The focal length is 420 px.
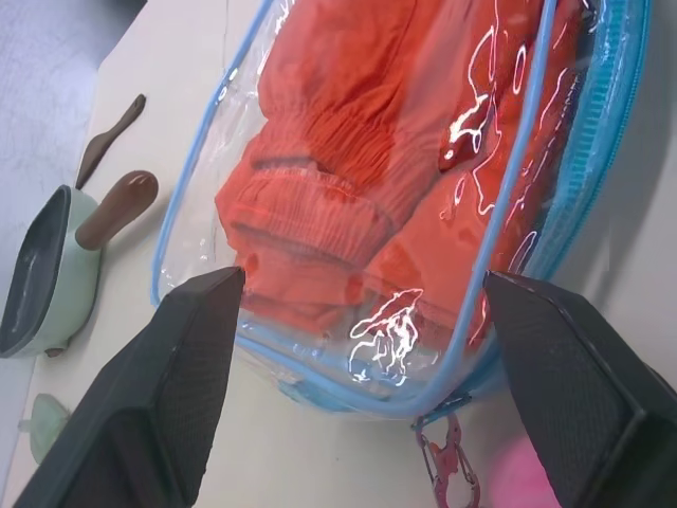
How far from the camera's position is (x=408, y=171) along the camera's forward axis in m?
0.139

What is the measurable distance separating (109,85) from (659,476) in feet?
2.871

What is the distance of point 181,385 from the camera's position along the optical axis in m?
0.064

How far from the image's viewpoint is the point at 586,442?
64 mm

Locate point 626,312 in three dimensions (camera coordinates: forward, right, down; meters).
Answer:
(0.124, 0.087, 0.017)

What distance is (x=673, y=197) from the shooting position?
0.123 meters

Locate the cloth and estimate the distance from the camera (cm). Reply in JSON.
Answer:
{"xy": [349, 179], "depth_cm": 15.1}

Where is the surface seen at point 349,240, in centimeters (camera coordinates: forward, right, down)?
(14.4, 0.4, -0.5)

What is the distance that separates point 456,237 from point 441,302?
0.062 feet

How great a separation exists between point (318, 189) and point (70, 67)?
0.758 meters

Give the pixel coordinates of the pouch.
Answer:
[200,212]

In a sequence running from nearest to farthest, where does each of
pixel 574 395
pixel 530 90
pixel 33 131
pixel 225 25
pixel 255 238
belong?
1. pixel 574 395
2. pixel 530 90
3. pixel 255 238
4. pixel 225 25
5. pixel 33 131

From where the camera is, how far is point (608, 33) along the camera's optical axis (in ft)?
0.361

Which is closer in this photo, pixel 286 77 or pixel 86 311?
pixel 286 77

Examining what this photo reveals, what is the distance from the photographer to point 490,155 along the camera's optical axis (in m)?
0.123

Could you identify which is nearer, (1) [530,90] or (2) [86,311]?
(1) [530,90]

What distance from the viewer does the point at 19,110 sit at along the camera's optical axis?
0.623 metres

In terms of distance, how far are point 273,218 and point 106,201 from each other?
289mm

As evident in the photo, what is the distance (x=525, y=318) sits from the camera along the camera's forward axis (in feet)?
0.265
